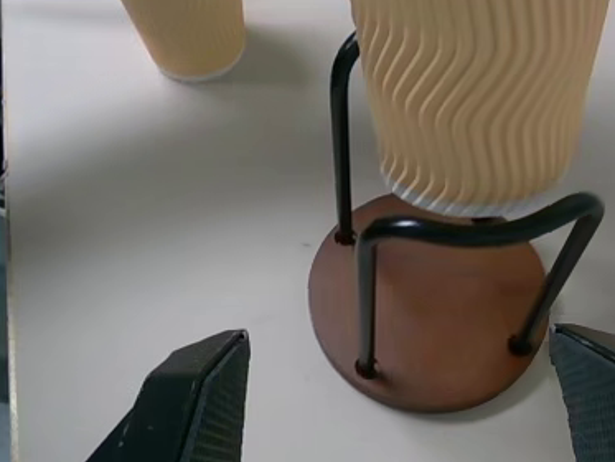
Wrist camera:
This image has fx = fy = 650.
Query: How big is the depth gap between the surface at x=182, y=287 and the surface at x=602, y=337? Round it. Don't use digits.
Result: Twenty centimetres
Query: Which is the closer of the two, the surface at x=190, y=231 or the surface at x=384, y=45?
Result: The surface at x=384, y=45
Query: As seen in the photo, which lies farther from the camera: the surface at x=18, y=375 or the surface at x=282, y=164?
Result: The surface at x=282, y=164
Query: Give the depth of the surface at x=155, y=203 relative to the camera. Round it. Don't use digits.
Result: Thirty-two centimetres
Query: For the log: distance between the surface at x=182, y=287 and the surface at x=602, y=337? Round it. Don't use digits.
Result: Twenty-three centimetres
